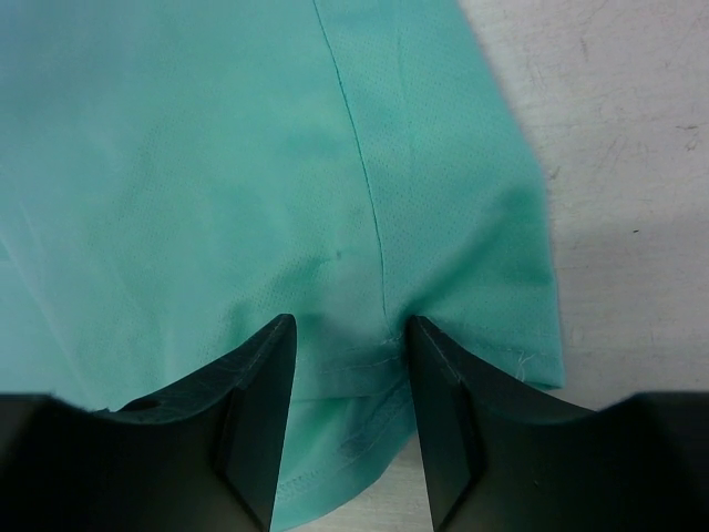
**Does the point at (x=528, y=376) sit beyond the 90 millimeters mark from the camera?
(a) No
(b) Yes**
(b)

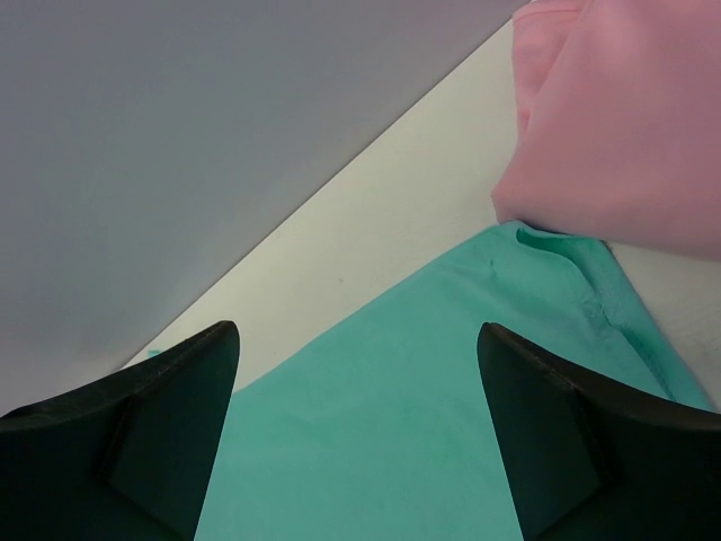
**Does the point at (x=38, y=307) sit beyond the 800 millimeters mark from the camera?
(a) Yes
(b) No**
(b)

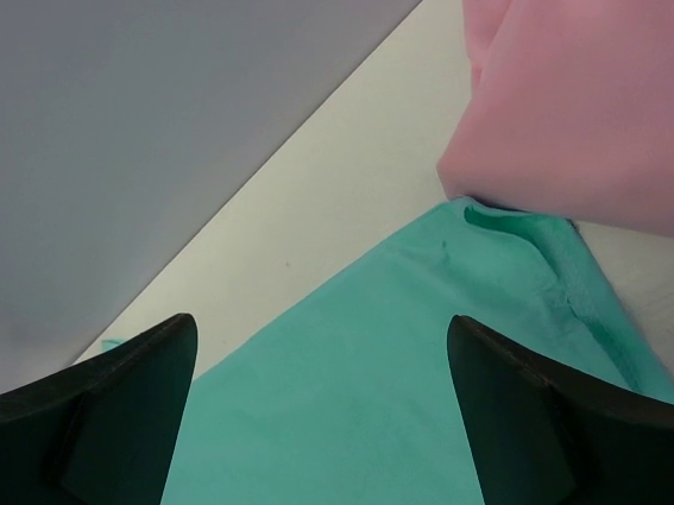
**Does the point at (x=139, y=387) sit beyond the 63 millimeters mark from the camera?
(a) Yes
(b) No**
(a)

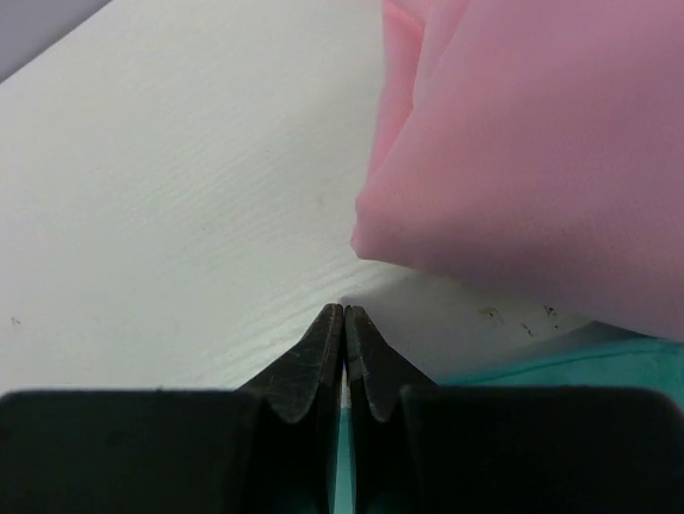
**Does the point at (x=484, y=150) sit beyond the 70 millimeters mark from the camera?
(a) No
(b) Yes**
(b)

